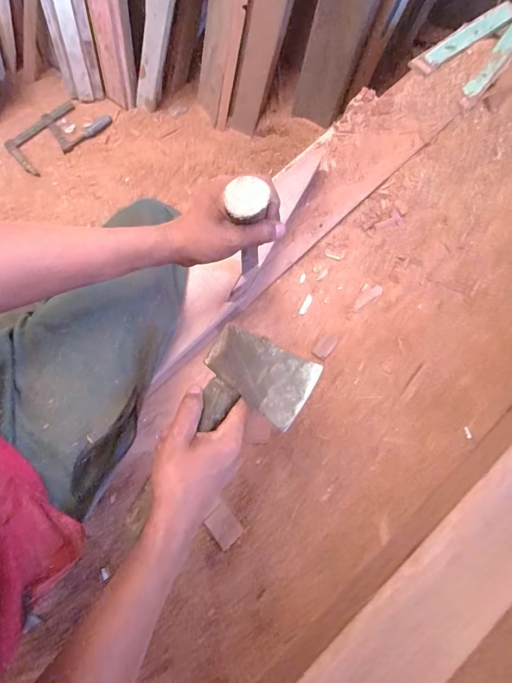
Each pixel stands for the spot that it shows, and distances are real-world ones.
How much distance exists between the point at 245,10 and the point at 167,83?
0.432 meters

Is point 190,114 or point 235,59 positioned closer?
point 235,59

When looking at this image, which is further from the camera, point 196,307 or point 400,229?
point 400,229

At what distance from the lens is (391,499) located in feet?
1.909

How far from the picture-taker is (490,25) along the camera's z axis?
2.491ft

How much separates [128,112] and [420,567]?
1.595 m

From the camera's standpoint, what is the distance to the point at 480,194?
2.390 feet

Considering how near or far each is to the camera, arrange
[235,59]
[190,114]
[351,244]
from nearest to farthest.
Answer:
[351,244]
[235,59]
[190,114]

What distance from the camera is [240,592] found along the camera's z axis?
21.60 inches

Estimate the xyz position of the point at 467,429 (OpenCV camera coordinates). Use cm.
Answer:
(31.2, 12.6, 60.5)

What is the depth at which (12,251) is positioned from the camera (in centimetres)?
29.1

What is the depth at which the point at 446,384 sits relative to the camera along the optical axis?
630 mm

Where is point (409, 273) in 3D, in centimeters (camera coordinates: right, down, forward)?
(27.7, -12.6, 70.6)

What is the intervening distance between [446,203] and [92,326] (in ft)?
2.176

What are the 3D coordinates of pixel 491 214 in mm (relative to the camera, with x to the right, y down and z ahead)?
(436, -241, 723)

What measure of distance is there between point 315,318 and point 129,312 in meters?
0.343

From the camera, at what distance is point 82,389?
406mm

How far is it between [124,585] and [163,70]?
1.536m

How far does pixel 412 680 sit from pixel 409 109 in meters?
0.873

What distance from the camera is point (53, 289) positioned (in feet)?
1.084

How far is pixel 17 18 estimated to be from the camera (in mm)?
1229

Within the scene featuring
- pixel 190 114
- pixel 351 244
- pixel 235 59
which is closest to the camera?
pixel 351 244

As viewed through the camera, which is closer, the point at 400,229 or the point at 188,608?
the point at 188,608
